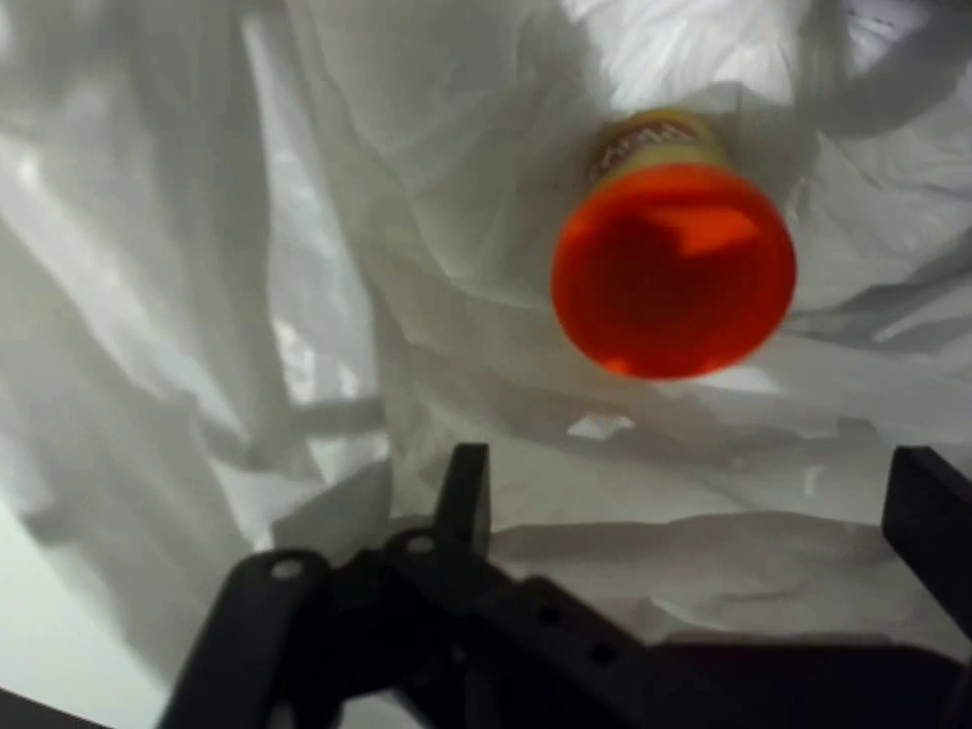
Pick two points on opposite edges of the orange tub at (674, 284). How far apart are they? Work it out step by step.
Real size ≈ 5.1 cm
Opposite edges: (566, 336), (751, 183)
Size in pixels = √((751 - 566)² + (336 - 183)²) = 240 px
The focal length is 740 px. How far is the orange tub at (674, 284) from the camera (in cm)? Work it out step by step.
Distance from the camera = focal length · real size / size in pixels = 740 · 5.1 / 240 = 15.7 cm
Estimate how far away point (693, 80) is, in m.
0.18
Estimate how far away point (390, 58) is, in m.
0.17
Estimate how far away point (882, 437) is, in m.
0.23
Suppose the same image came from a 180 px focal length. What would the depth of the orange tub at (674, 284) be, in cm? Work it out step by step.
Distance from the camera = focal length · real size / size in pixels = 180 · 5.1 / 240 = 3.8 cm
